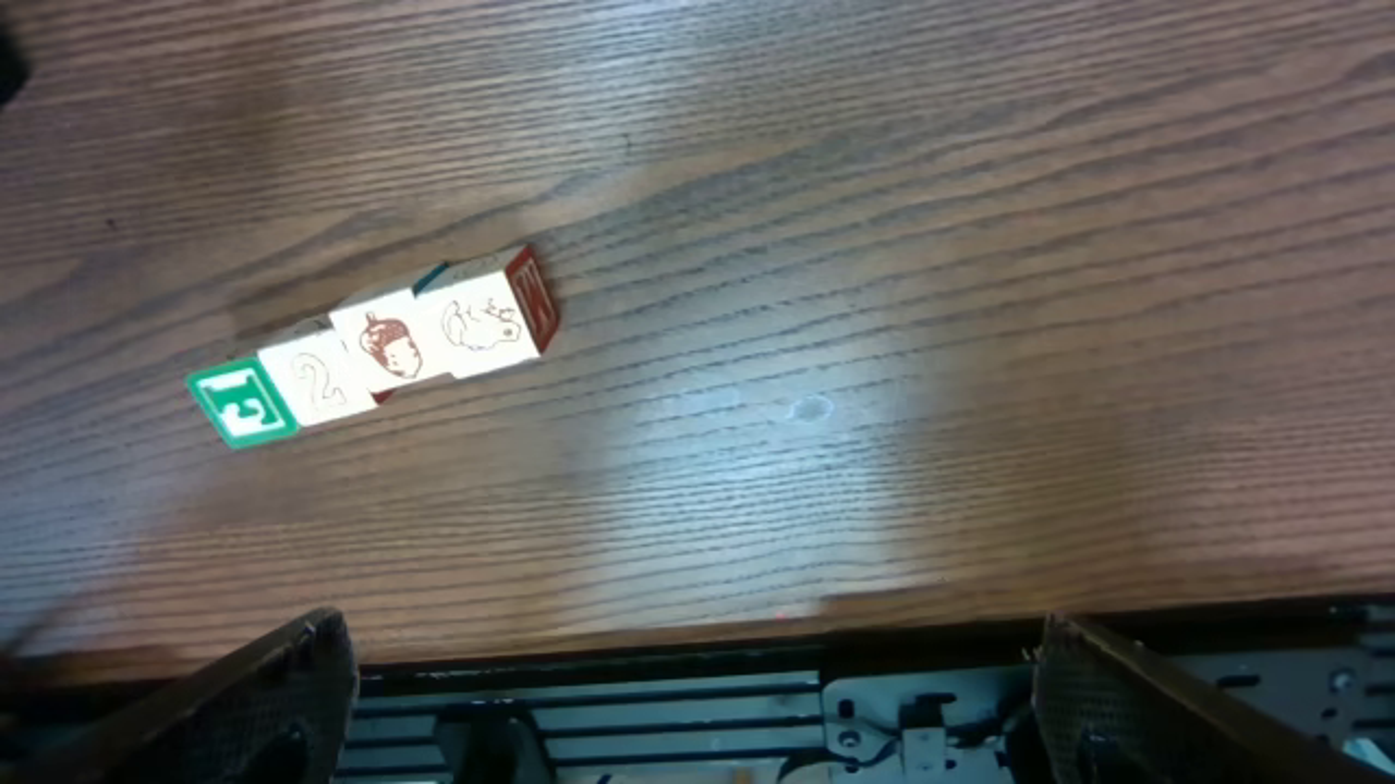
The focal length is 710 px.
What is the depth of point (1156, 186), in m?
0.213
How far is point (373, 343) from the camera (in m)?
0.222
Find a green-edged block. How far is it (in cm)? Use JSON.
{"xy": [234, 393], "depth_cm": 23.4}
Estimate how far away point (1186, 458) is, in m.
0.254
